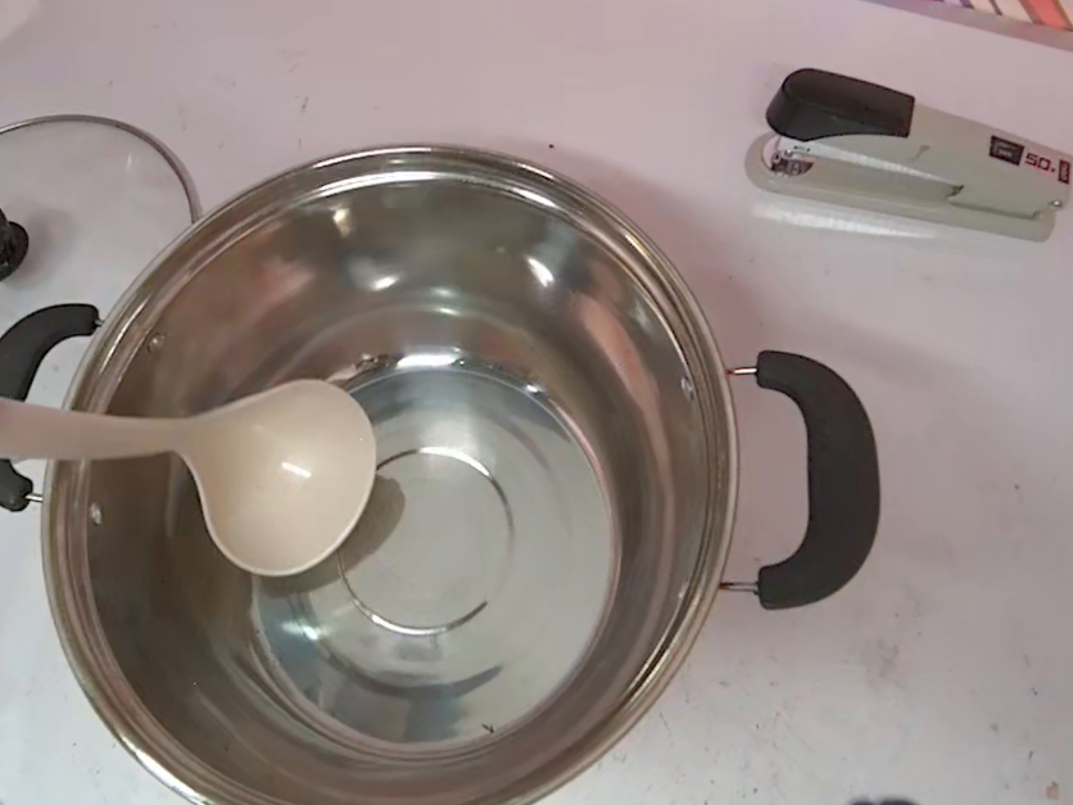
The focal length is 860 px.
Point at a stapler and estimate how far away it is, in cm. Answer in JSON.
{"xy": [861, 150], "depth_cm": 44.9}
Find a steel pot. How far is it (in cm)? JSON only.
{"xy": [366, 701], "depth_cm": 39.4}
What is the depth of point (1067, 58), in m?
0.50
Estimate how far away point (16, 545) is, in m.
0.47
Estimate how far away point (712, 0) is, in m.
0.57
